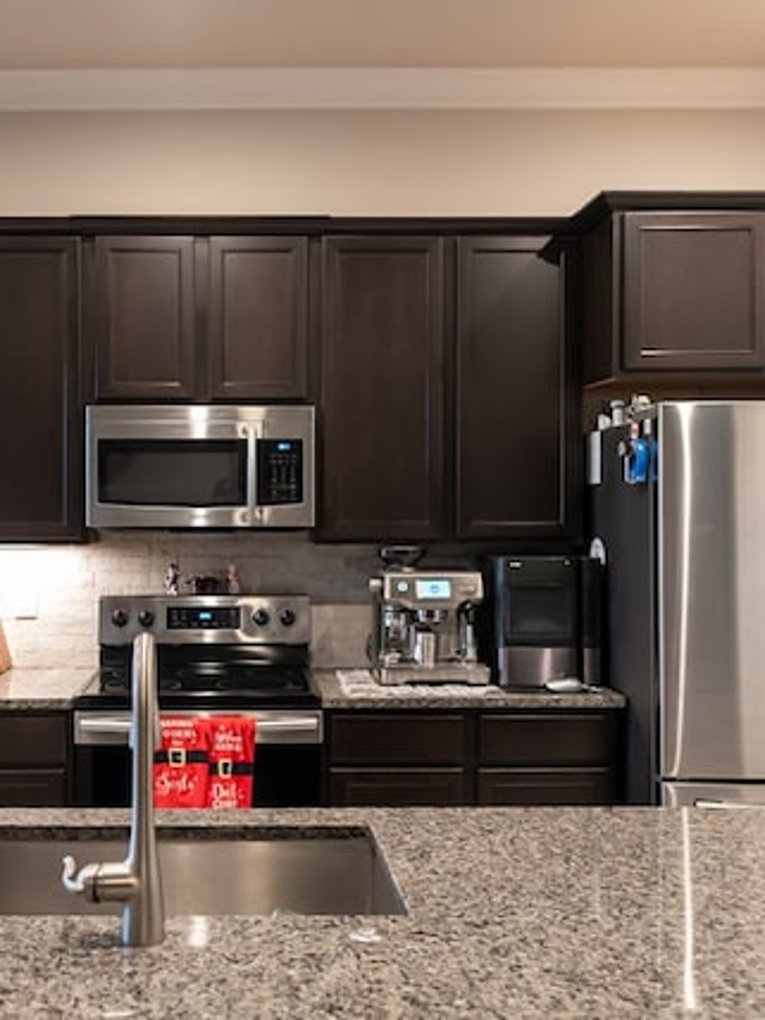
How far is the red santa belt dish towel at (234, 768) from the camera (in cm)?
302.0
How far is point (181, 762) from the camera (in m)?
3.002
